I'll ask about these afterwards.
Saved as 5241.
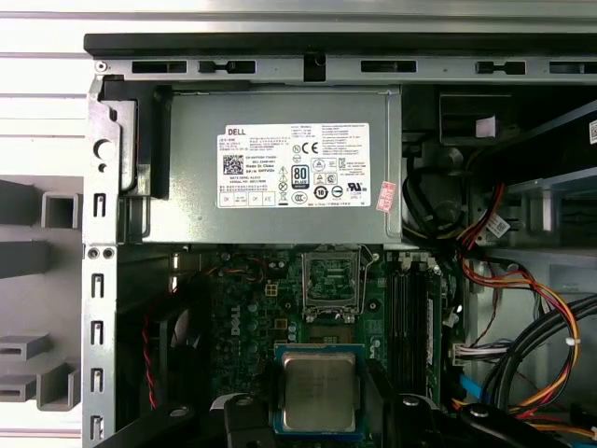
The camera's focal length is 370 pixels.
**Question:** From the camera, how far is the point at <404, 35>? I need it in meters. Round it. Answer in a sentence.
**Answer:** The distance from the camera to the point at <404, 35> is 0.17 m.

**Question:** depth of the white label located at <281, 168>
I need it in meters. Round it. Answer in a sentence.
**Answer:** The camera's distance to the white label located at <281, 168> comes out to 0.19 m.

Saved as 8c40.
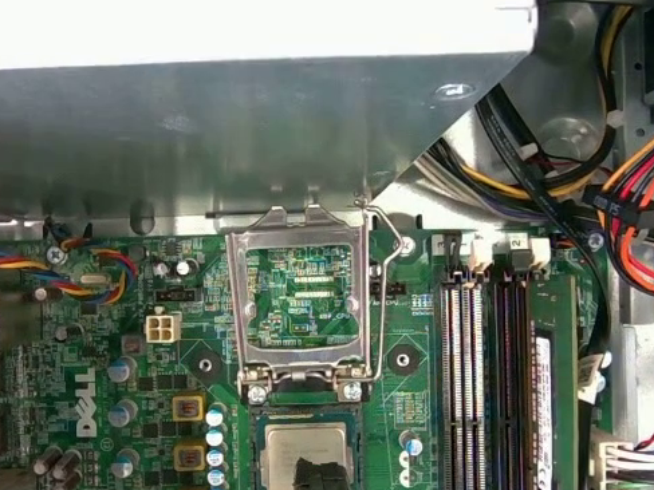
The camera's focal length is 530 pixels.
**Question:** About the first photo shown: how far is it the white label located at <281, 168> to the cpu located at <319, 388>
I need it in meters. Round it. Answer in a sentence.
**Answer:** The distance separating the white label located at <281, 168> and the cpu located at <319, 388> is roughly 0.10 m.

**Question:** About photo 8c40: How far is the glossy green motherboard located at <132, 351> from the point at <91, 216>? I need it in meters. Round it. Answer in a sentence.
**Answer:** The vector from the glossy green motherboard located at <132, 351> to the point at <91, 216> has a length of 0.05 m.

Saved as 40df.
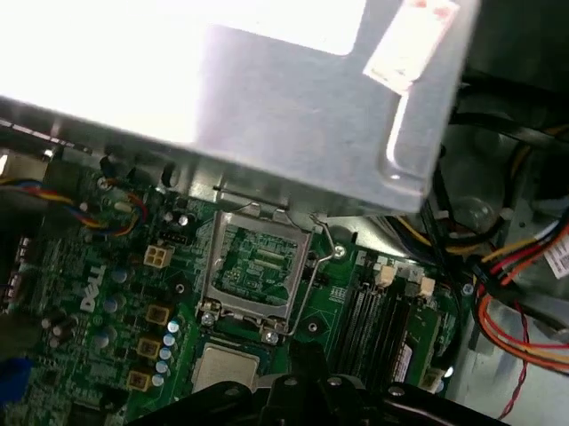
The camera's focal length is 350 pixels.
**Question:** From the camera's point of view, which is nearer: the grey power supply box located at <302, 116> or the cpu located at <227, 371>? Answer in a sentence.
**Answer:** Between the grey power supply box located at <302, 116> and the cpu located at <227, 371>, the lens is nearest to the grey power supply box.

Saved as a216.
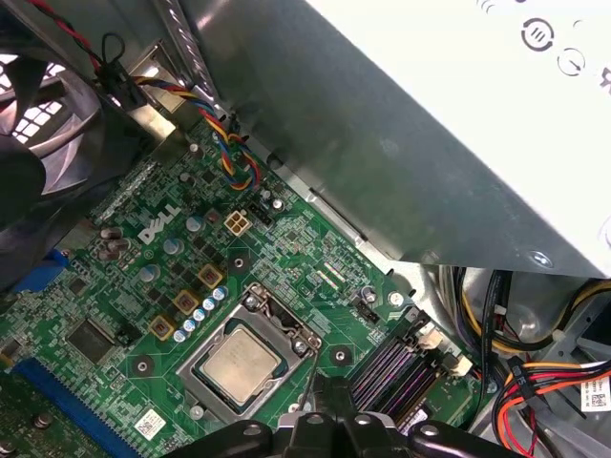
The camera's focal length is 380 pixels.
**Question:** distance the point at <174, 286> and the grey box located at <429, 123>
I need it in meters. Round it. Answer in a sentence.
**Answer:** Measured point to point, the point at <174, 286> and the grey box located at <429, 123> are 0.17 m apart.

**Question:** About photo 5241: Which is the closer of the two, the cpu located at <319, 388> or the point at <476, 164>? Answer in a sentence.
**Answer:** Of the cpu located at <319, 388> and the point at <476, 164>, the camera is closer to the cpu located at <319, 388>.

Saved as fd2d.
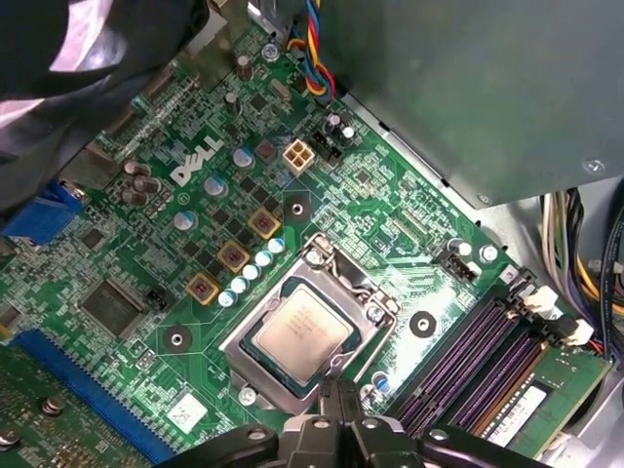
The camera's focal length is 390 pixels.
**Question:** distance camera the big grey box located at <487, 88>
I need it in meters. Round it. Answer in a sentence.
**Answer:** In this image, the depth of the big grey box located at <487, 88> is roughly 0.12 m.

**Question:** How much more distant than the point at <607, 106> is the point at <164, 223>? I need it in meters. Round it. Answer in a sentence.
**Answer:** Depth-wise, the point at <164, 223> exceeds the point at <607, 106> by 0.07 m.

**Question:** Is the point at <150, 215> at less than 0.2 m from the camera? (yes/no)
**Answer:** Yes.

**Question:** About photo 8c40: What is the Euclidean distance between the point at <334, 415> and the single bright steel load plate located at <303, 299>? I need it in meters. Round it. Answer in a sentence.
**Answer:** The point at <334, 415> and the single bright steel load plate located at <303, 299> sit about 0.05 m from each other.

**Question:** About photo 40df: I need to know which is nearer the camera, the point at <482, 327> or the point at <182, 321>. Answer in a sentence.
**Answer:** The nearer to the camera, of the point at <482, 327> and the point at <182, 321>, is the point at <482, 327>.

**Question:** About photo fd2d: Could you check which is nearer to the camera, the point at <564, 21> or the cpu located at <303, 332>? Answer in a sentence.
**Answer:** The point at <564, 21> and the cpu located at <303, 332> differ in depth, and the closer of them is the point at <564, 21>.

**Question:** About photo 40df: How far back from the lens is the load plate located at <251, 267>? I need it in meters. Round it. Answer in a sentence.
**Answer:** From the lens, the load plate located at <251, 267> is about 0.19 m away.

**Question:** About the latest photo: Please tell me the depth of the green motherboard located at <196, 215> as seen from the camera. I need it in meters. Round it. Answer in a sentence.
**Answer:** The distance from the camera to the green motherboard located at <196, 215> is 0.17 m.

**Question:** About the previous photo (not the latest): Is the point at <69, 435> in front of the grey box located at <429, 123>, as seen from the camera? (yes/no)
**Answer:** No.

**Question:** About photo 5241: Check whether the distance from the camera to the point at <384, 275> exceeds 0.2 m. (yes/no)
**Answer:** Yes.

